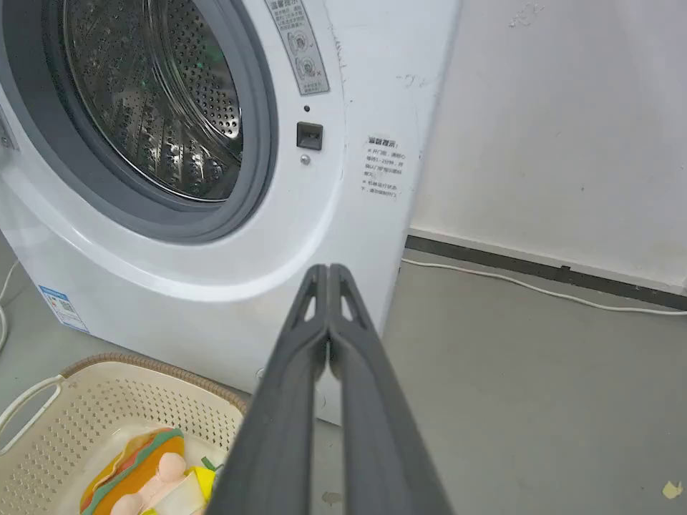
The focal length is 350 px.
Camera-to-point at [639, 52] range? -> Around 60.0 cm.
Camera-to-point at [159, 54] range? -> Around 38.5 cm.
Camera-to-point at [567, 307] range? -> Around 83.5 cm.
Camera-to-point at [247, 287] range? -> Around 42.8 cm.
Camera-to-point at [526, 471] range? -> Around 56.7 cm.
